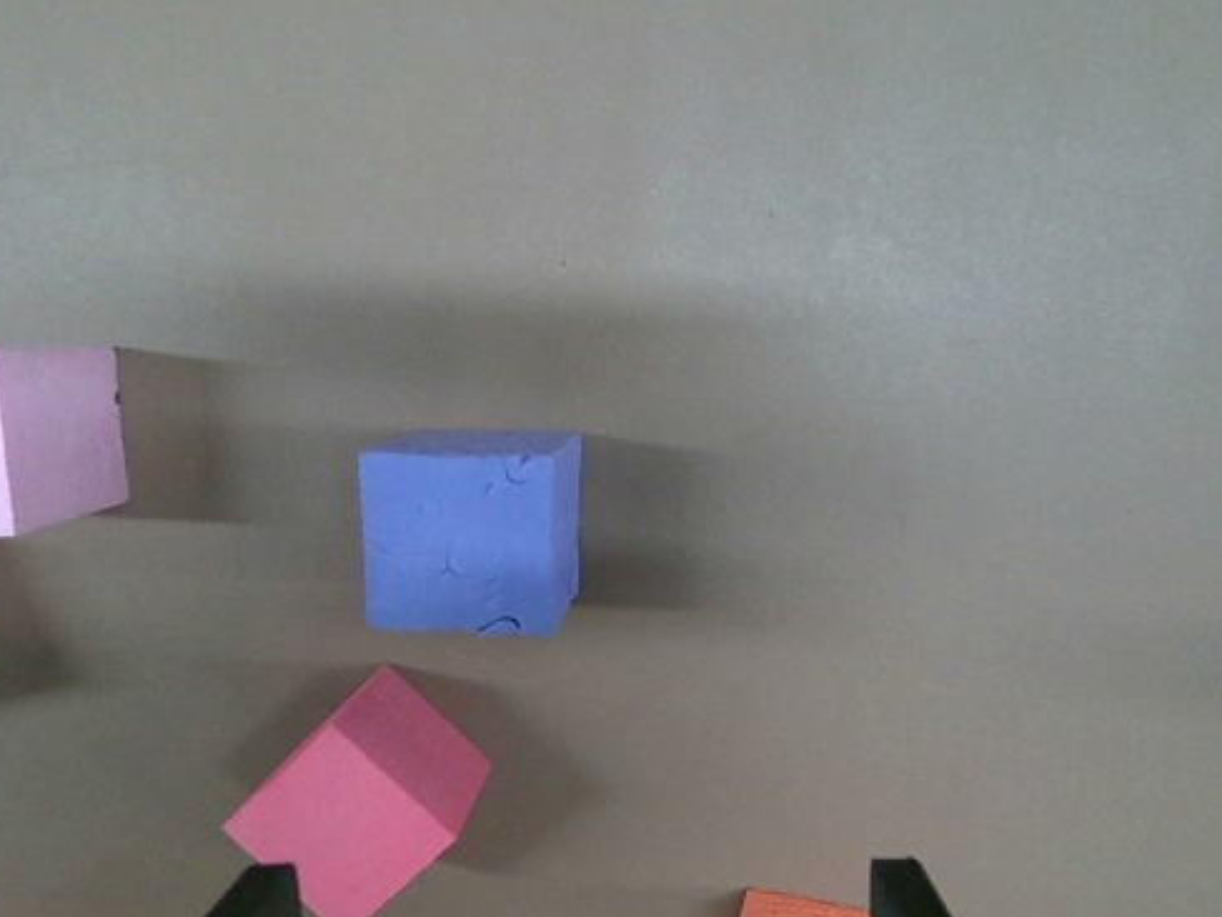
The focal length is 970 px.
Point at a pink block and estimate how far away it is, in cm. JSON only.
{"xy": [371, 800], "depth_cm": 33.0}
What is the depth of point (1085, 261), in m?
0.34
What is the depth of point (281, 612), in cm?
37.9
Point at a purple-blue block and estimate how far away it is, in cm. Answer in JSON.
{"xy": [472, 512], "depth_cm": 30.6}
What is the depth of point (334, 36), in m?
0.33
